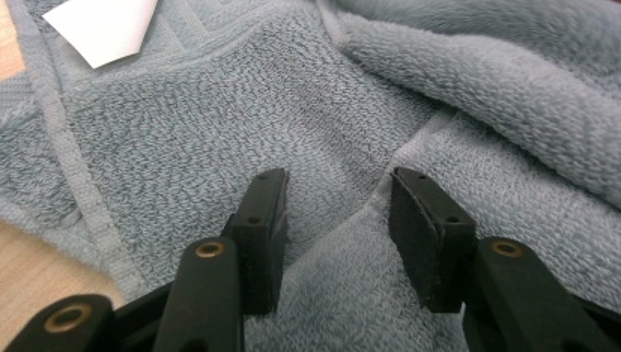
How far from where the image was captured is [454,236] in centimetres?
6.9

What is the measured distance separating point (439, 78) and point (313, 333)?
0.094m

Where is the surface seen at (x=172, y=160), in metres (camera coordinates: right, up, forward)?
(-0.043, 0.005, 0.101)

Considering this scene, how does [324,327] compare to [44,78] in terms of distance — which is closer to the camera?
[324,327]

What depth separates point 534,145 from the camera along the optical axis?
10.3 centimetres

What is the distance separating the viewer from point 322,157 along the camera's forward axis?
11.2 cm

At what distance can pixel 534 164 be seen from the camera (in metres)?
0.109

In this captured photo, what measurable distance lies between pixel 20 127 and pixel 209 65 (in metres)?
0.065

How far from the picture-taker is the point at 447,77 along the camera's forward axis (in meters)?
0.116

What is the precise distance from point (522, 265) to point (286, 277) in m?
0.057

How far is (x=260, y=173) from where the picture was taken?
0.094 meters

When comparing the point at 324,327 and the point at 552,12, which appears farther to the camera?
the point at 552,12

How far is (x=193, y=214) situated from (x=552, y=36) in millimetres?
138

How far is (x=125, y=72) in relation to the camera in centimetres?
11.6

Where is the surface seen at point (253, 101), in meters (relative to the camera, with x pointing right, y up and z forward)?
(-0.022, 0.028, 0.124)

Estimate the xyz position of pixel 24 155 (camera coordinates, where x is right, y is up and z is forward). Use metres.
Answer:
(-0.084, 0.006, 0.095)

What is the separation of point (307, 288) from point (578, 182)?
3.53 inches

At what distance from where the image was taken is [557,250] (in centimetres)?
9.3

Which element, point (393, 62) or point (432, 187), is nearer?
point (432, 187)

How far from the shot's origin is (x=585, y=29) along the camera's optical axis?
11.1cm

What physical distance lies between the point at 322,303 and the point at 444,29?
120mm
